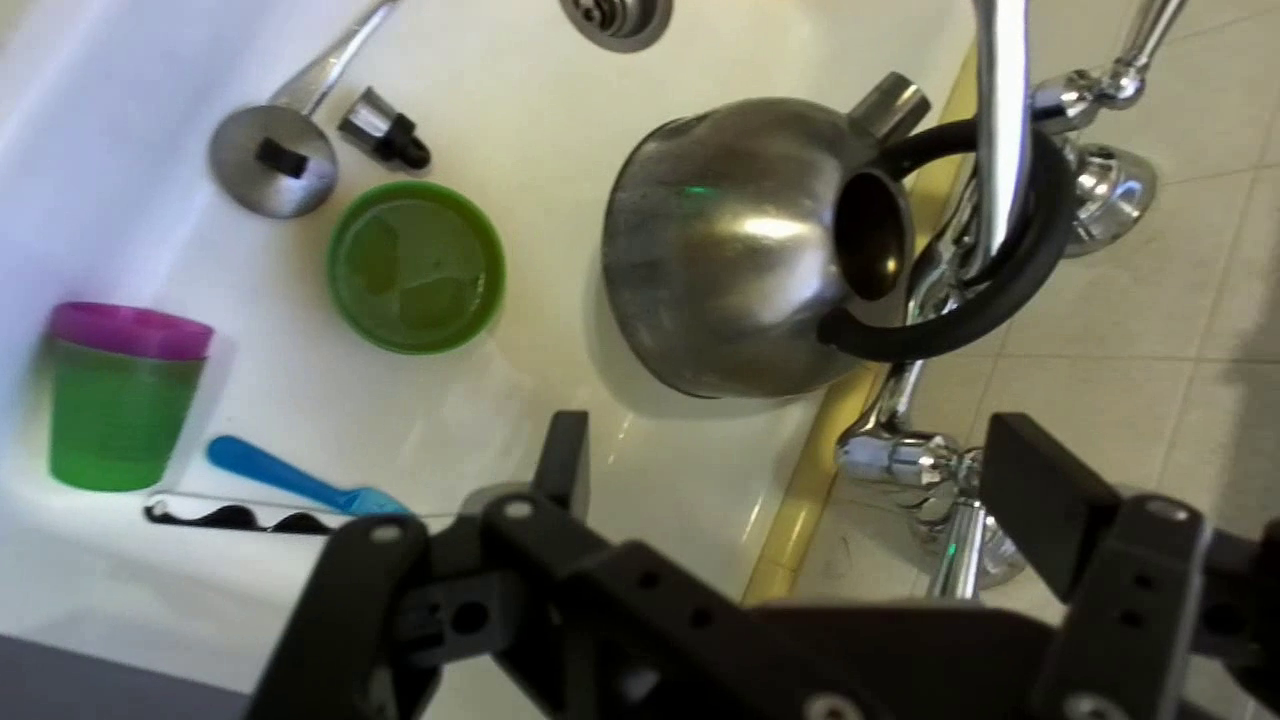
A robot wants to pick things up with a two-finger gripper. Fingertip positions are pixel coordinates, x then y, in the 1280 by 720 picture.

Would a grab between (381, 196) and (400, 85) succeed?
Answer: No

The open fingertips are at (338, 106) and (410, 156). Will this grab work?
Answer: No

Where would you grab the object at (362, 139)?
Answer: [[358, 165], [392, 98]]

